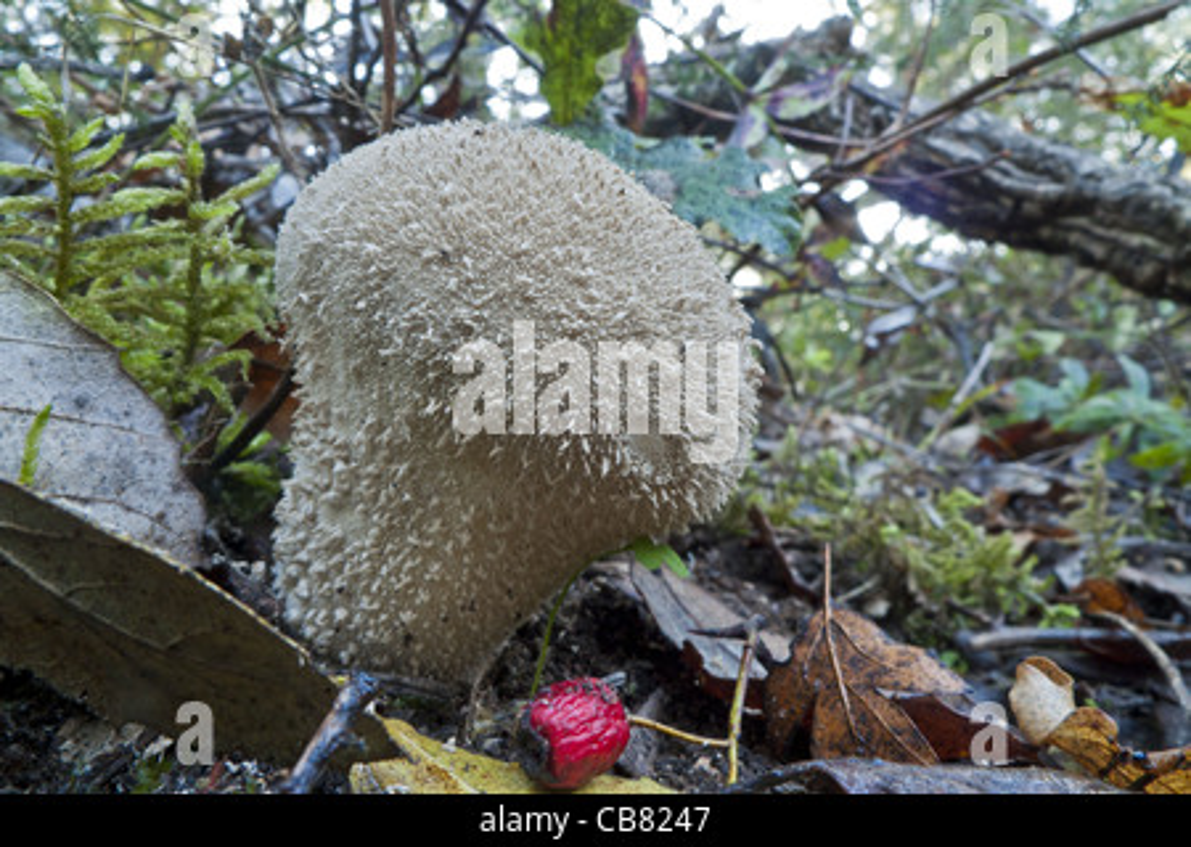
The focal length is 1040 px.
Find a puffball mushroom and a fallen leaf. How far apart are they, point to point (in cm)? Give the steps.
Puffball mushroom: at (477, 424), depth ≈ 11.5 cm
Fallen leaf: at (927, 779), depth ≈ 11.6 cm
Difference across the image ≈ 6.4 cm
Depth difference = 11.6 − 11.5 = 0.1 cm
Straight-line distance = √(difference across the image² + depth difference²) = √(6.4² + 0.1²) = 6.4 cm
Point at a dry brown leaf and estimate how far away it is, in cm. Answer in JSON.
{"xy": [853, 692], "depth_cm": 13.3}
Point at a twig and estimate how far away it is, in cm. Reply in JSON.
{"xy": [832, 644], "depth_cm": 13.8}
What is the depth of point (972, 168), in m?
0.24
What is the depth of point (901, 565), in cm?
19.7
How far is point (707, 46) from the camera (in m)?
0.23
